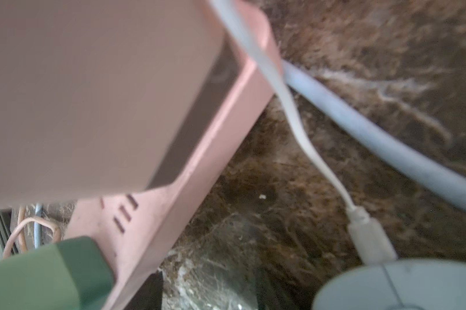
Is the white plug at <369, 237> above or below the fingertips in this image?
above
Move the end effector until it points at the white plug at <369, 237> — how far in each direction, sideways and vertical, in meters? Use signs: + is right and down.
0.060, -0.034
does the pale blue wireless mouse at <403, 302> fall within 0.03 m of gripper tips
no
